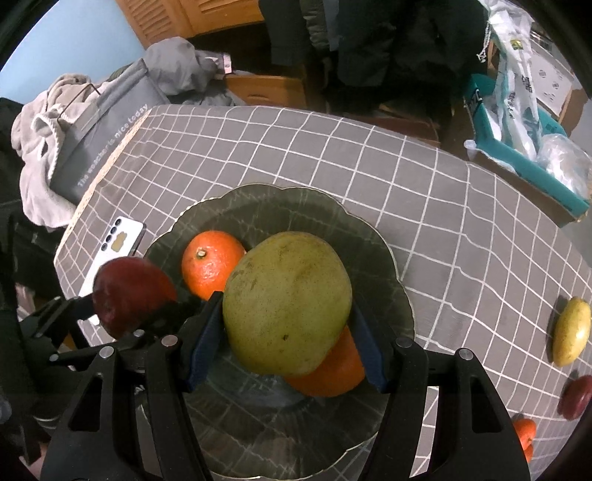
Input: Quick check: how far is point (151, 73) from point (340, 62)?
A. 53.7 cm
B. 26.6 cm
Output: A. 53.7 cm
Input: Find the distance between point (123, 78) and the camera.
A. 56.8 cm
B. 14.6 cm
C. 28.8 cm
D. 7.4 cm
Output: C. 28.8 cm
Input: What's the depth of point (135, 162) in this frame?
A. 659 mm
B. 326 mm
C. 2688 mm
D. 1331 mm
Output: B. 326 mm
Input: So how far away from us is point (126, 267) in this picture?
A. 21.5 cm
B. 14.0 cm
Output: B. 14.0 cm
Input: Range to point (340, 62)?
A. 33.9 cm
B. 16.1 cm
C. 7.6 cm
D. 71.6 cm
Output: A. 33.9 cm
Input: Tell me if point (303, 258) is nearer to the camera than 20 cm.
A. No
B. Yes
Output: B. Yes
